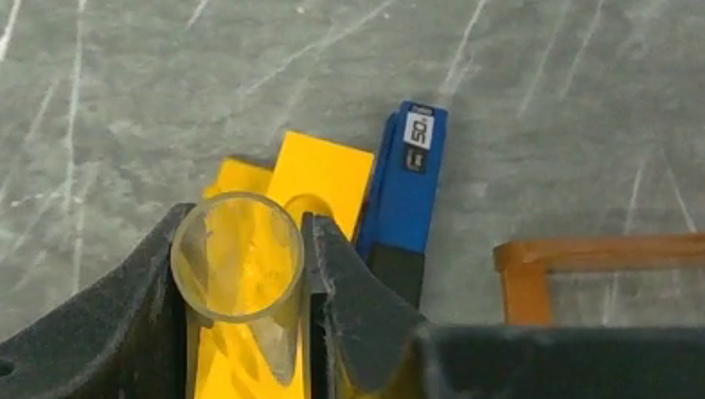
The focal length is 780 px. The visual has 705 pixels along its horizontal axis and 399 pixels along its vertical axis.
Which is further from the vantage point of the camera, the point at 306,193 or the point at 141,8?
the point at 141,8

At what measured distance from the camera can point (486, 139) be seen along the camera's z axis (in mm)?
429

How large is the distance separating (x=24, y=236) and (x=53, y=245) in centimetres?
1.6

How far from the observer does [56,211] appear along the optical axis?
40.4cm

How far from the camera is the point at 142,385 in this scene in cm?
9.2

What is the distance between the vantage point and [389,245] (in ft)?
1.185

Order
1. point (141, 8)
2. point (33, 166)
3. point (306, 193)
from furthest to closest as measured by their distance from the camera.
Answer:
point (141, 8) → point (33, 166) → point (306, 193)

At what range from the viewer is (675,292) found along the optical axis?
41.2 cm

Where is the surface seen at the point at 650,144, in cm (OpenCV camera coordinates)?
(15.9, -3.0, 43.4)

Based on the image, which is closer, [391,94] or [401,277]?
[401,277]

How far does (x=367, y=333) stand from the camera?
89 mm

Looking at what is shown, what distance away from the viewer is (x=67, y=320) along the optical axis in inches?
3.64

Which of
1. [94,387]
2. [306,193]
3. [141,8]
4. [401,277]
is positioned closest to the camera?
[94,387]

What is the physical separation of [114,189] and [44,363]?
1.136 feet

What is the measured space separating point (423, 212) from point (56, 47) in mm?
228

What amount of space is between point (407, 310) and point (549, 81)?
0.368 meters

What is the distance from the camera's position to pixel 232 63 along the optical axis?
0.431 metres

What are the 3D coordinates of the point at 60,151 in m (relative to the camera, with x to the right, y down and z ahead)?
(-0.159, -0.026, 0.412)

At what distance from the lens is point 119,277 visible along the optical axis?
108mm

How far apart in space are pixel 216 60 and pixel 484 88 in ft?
0.493

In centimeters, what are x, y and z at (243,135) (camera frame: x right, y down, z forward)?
(-6.0, -3.5, 42.1)

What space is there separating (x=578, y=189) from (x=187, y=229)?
1.095ft
